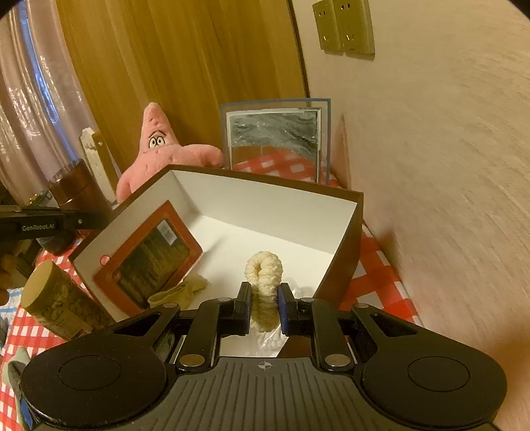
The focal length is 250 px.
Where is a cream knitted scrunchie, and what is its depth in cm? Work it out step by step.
Location: (264, 270)
Opposite edges: (263, 251), (263, 332)
Size in pixels = 332 - 251 = 81 px
True size ≈ 4.8 cm
Depth = focal length · true size / size in pixels = 250 · 4.8 / 81 = 14.8 cm
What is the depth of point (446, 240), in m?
0.181
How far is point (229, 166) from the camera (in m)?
0.483
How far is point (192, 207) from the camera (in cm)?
47.5
